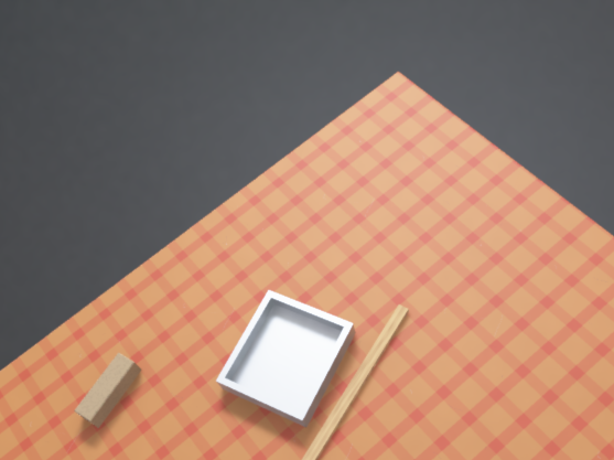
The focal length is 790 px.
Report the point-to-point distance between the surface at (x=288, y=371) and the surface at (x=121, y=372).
5.3 in
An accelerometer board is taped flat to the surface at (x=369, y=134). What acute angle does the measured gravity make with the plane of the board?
90°
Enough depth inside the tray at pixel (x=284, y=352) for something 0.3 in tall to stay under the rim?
yes
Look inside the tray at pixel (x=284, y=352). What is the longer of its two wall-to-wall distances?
3.0 in
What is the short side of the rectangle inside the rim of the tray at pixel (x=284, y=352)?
2.7 in
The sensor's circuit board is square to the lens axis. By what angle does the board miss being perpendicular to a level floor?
56°
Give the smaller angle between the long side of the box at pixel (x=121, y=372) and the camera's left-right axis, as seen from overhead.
57°
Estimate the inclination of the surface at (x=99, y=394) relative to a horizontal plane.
1°
